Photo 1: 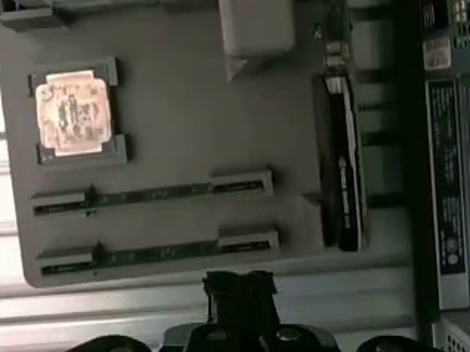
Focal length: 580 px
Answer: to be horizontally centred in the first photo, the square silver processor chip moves right.
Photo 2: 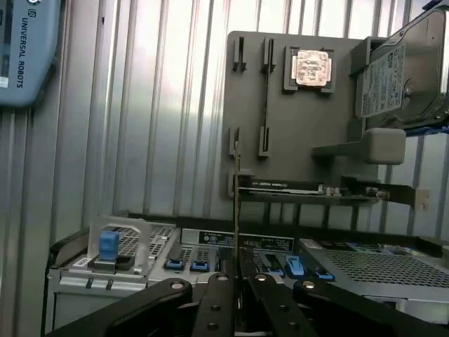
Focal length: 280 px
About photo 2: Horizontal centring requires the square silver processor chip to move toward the left.
